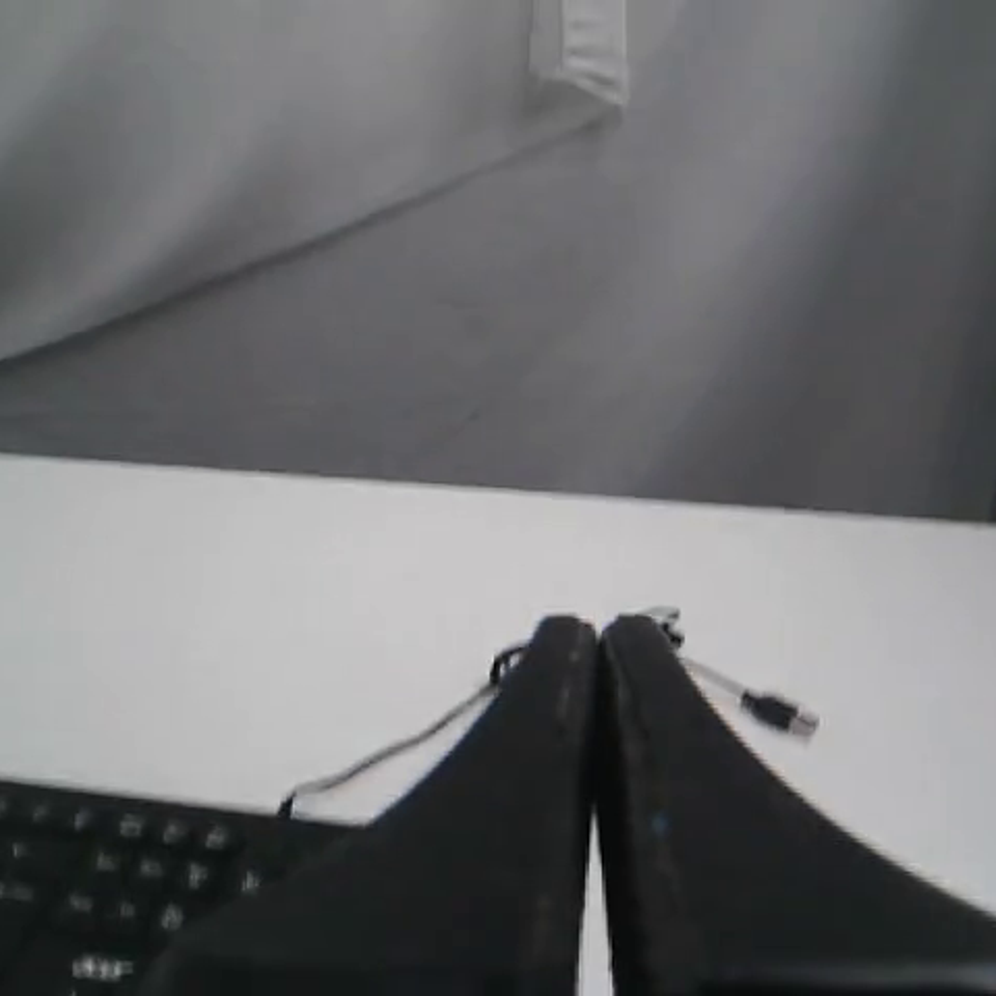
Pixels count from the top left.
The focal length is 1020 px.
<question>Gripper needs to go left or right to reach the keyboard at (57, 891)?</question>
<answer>Going by the photo, left.</answer>
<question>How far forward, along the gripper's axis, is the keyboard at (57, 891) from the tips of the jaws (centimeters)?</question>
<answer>23.2 centimeters more.</answer>
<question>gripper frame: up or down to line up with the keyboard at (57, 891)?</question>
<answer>The gripper should go down.</answer>
